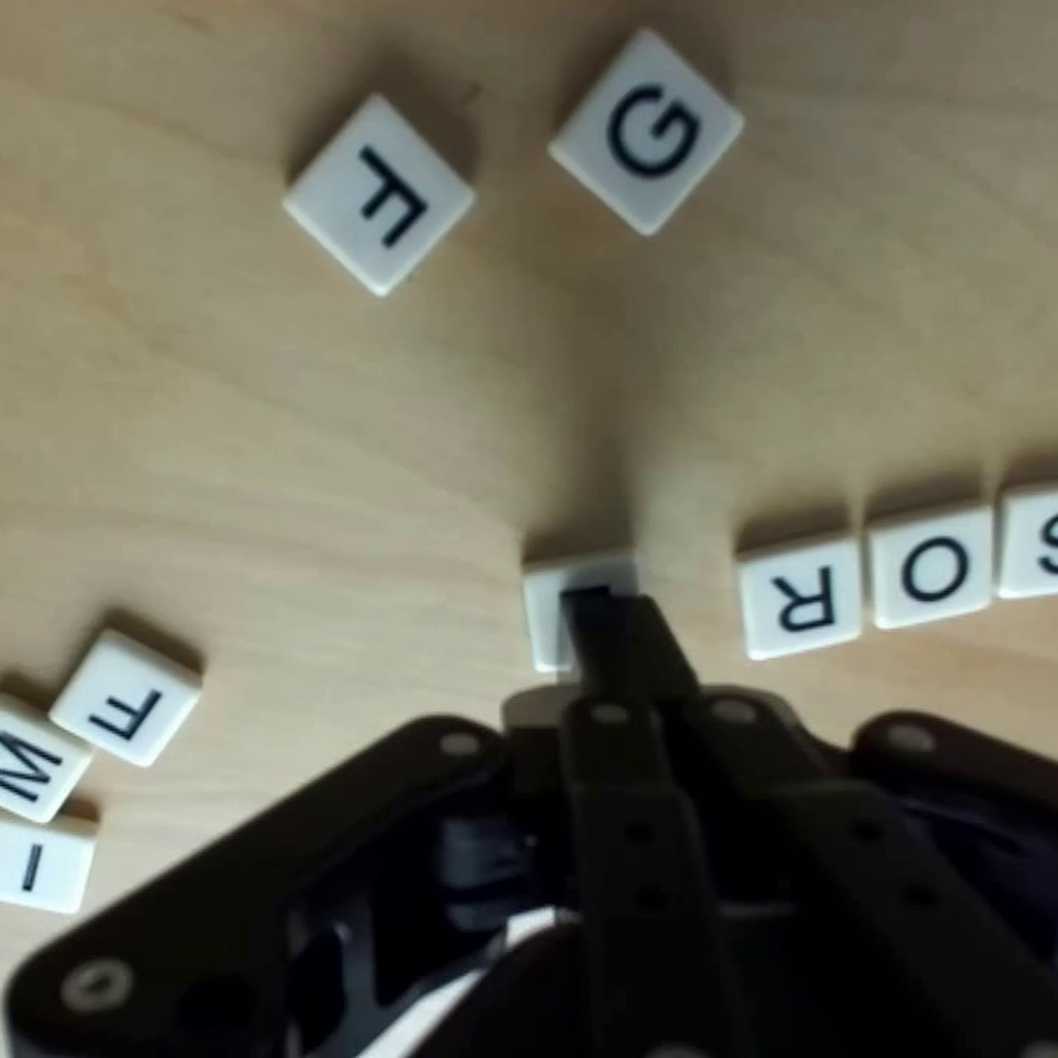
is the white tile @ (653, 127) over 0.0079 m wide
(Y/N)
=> Y
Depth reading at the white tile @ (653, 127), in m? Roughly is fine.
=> Approx. 0.14 m
